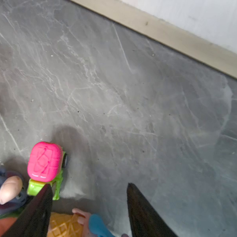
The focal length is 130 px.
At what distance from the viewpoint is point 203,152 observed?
0.163 metres

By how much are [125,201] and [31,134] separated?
0.384 ft

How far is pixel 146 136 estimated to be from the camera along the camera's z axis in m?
0.152

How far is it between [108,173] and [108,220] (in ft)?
0.139

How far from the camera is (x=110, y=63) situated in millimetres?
150

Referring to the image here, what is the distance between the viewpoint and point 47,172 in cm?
9.6

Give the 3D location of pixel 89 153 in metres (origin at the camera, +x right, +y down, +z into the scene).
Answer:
(-0.031, 0.034, 0.137)

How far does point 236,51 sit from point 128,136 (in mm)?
96

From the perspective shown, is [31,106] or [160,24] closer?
[160,24]

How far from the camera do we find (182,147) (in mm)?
159

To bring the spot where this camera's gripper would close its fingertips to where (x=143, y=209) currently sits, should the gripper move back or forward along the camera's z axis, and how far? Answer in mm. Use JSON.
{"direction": "back", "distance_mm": 19}

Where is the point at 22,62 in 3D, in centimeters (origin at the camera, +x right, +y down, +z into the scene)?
(-10.8, -6.0, 12.9)

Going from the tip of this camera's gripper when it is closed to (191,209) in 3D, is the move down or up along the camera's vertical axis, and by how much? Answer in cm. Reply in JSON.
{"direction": "down", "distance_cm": 3.7}

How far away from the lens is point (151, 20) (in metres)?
0.094

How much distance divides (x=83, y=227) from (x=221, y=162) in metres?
0.151

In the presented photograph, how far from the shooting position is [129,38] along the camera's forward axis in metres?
0.157

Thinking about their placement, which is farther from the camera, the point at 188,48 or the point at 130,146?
the point at 130,146

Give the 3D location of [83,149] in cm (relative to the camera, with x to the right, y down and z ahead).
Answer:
(-3.8, 3.1, 13.6)

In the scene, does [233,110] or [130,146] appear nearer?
[130,146]

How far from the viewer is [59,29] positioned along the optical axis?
14.1 cm

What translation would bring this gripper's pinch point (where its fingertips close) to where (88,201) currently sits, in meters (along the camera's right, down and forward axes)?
(-0.009, 0.030, 0.040)

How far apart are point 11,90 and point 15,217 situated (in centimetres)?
11.3

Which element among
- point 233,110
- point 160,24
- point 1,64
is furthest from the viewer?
point 233,110

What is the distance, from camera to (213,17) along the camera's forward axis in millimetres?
99

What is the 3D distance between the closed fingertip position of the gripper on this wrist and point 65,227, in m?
0.044

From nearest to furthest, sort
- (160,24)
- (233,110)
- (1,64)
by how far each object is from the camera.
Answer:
(160,24) → (1,64) → (233,110)

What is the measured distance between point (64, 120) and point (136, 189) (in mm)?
91
